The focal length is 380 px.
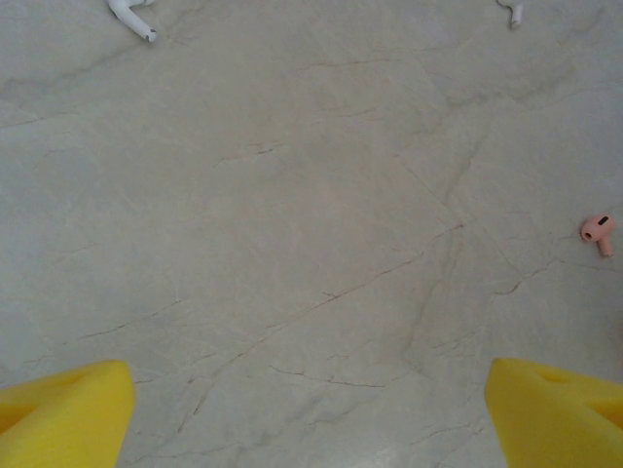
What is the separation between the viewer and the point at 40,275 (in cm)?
14.4

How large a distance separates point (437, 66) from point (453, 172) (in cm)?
7.3

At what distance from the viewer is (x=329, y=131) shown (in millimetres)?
208

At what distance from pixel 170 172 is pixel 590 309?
28.4cm

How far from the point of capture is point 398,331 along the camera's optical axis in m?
0.200

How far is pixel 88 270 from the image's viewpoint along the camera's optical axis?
0.151 meters

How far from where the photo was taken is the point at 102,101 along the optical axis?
16.6cm

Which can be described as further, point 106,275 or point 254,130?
point 254,130

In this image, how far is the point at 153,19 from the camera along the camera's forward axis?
0.182 meters

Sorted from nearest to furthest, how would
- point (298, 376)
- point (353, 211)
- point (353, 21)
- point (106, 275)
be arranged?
point (106, 275)
point (298, 376)
point (353, 211)
point (353, 21)

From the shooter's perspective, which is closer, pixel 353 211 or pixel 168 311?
pixel 168 311

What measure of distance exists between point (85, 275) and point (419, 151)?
0.613ft

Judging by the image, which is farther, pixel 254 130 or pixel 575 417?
pixel 254 130

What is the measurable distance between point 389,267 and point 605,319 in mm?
181

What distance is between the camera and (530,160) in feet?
0.880

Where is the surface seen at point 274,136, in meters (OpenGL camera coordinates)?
(-0.016, 0.050, -0.194)

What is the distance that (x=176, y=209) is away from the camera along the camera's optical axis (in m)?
0.169

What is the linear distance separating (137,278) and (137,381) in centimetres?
4.1

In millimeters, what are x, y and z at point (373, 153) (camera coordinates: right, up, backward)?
(38, 46, -216)

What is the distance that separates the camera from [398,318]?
7.92 inches

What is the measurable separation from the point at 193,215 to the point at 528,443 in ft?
0.471

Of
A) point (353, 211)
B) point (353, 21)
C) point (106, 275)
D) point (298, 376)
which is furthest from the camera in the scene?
point (353, 21)

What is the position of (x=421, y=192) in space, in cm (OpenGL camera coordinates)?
(6.8, 2.5, -22.4)
